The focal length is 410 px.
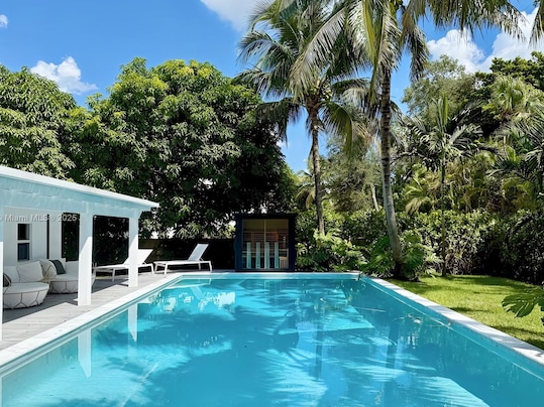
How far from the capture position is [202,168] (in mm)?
15919

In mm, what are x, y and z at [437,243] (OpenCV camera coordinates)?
(6187, 1499, 15127)

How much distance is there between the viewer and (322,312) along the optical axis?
9.56 metres

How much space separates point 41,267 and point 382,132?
391 inches

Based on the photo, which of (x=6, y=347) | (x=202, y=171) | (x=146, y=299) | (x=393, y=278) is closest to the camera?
(x=6, y=347)

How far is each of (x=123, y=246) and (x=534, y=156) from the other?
1513 cm

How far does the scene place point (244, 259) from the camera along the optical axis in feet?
54.9

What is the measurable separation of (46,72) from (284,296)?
16.7 meters

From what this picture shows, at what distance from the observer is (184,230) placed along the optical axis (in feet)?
56.9

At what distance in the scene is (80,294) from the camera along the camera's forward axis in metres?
8.95

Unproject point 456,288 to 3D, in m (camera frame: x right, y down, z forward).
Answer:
(5.38, 2.49, 11.73)

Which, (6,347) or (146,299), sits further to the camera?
(146,299)

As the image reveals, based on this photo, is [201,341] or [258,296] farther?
[258,296]

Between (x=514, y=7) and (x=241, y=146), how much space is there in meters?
9.92

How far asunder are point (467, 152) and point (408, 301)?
6.22m

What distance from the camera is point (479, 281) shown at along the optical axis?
43.0ft

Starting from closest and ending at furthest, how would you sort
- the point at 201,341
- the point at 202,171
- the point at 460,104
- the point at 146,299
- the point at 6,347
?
the point at 6,347 < the point at 201,341 < the point at 146,299 < the point at 202,171 < the point at 460,104

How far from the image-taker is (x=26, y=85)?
16230 millimetres

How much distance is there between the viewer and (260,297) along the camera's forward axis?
11.6 m

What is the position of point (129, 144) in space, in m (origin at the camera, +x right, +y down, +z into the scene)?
(-5.41, -2.23, 15.46)

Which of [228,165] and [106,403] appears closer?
[106,403]

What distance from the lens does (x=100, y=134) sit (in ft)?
51.0

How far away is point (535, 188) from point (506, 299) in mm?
6156
